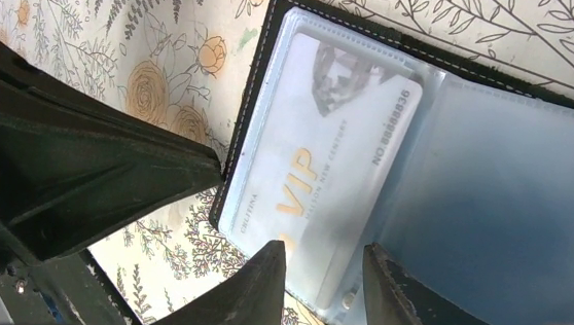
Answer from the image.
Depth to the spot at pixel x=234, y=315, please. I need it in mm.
About 82 mm
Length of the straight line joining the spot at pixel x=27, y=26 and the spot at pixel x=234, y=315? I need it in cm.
About 34.3 cm
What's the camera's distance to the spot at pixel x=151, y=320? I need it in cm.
About 24.6 cm
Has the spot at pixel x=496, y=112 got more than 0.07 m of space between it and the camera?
Yes
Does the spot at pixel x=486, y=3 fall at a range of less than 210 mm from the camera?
Yes
